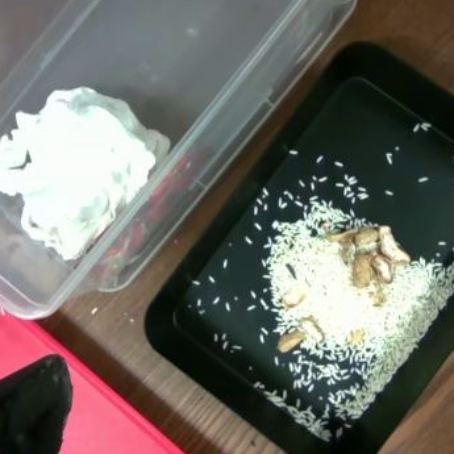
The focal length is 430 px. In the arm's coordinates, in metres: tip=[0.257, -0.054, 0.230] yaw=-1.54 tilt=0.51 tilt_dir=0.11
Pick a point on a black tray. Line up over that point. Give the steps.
Black tray: at (373, 98)
Spot straight below the gripper: (288, 291)
Error right in the picture: about 0.066 m
Error up in the picture: about 0.152 m
Picture right, in the arm's axes = (cos(yaw), sin(yaw)) = (cos(-1.54), sin(-1.54)) = (0.031, -1.000)
Picture up, in the arm's axes = (-sin(yaw), cos(yaw)) = (1.000, 0.031)
Move = error right * picture right + error up * picture up = 0.066 * (0.031, -1.000) + 0.152 * (1.000, 0.031) = (0.154, -0.061) m
New position = tip + move = (0.257, -0.054) + (0.154, -0.061) = (0.411, -0.115) m
Length of the move = sqrt(0.154^2 + (-0.061)^2) = 0.166 m
Lined up before moving (within 0.02 m)? 0.166 >= 0.02, so no
